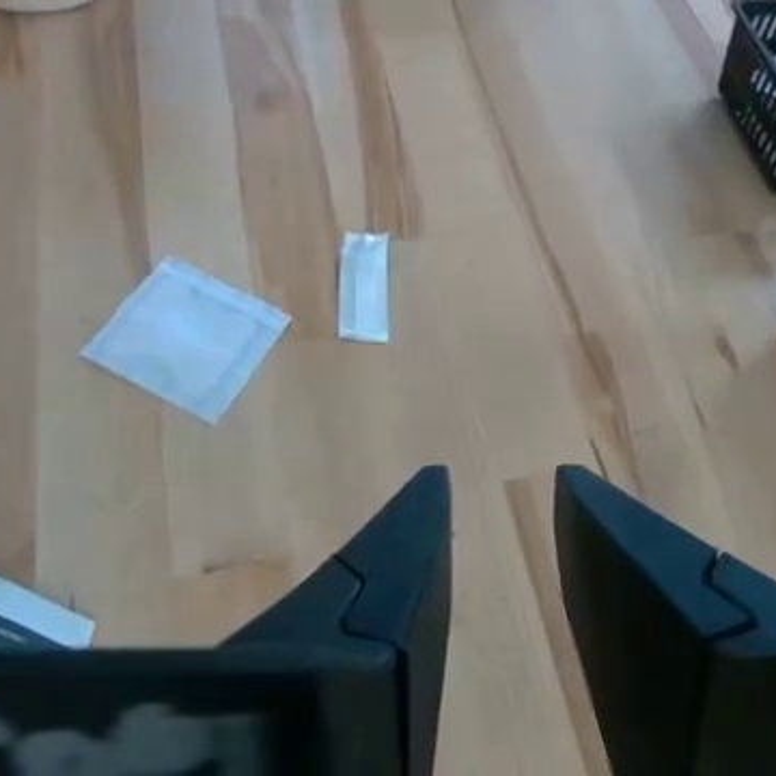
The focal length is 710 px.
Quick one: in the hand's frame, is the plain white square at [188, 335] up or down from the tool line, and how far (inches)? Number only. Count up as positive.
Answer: -1.1
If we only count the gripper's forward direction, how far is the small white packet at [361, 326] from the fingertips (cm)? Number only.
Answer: 20.7
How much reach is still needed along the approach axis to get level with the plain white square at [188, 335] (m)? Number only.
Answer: 0.192
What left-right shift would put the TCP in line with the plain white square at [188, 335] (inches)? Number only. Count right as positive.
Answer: -4.9
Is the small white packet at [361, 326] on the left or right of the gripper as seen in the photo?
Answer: left
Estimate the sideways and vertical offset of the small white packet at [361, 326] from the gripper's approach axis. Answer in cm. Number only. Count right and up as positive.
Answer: -5.2, -3.0
